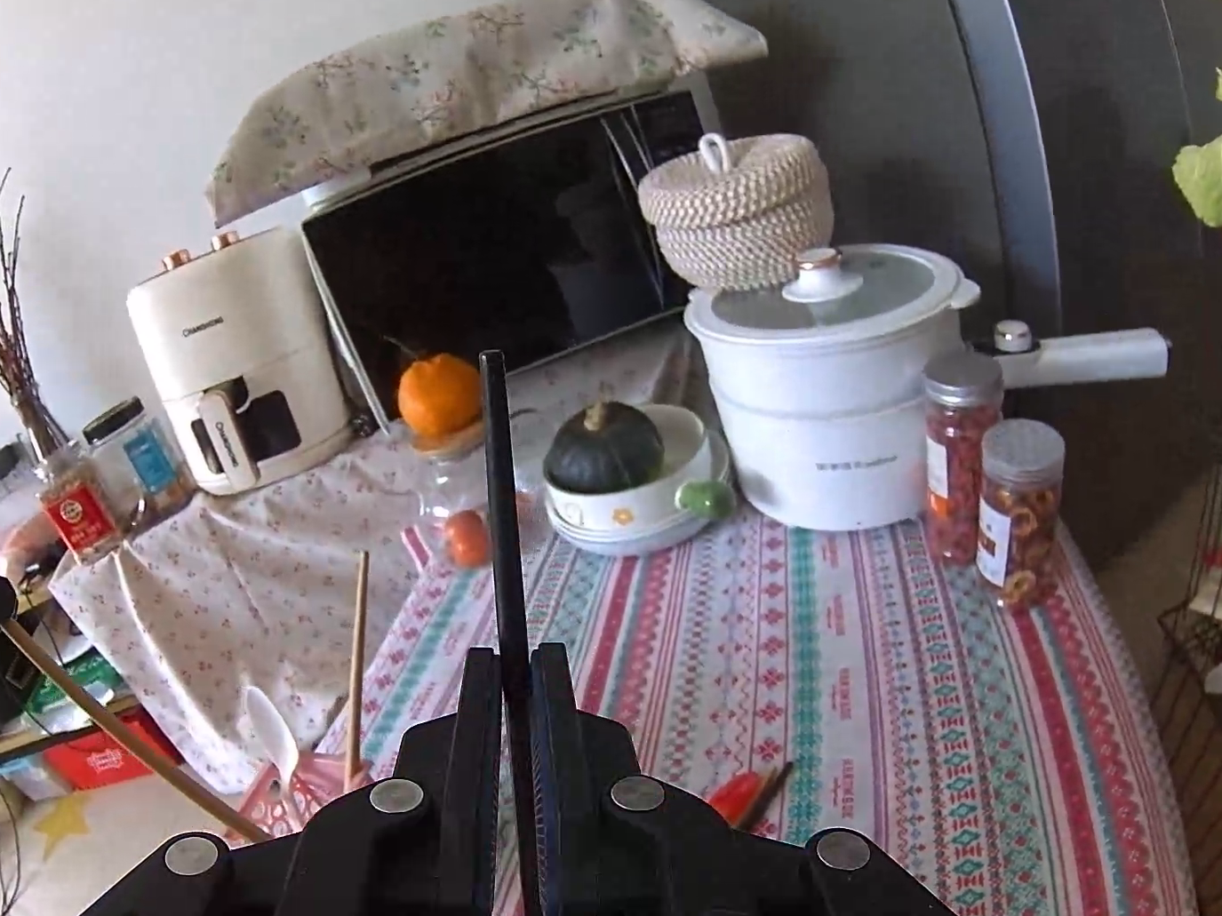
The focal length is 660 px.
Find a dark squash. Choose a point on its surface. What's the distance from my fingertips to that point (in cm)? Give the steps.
Where the fingertips would meet: at (520, 664), depth ~ 12.9 cm
Dark squash: at (607, 458), depth ~ 55.1 cm
Forward = object depth - fingertip depth = 55.1 - 12.9 = 42.2 cm
Right of the fingertips ~ 7.7 cm
Down from the fingertips ~ -5.9 cm
Straight-line distance = sqrt(forward**2 + right**2 + down**2) = sqrt(42.2**2 + 7.7**2 + (-5.9)**2) = 43.3 cm
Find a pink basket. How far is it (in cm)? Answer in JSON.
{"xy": [296, 795], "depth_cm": 36.1}
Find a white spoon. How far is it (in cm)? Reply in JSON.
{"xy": [269, 724], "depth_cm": 34.4}
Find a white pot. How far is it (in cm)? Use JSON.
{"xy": [825, 422], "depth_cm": 43.4}
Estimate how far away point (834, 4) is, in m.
0.53
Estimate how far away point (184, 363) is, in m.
0.70
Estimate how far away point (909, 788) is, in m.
0.29
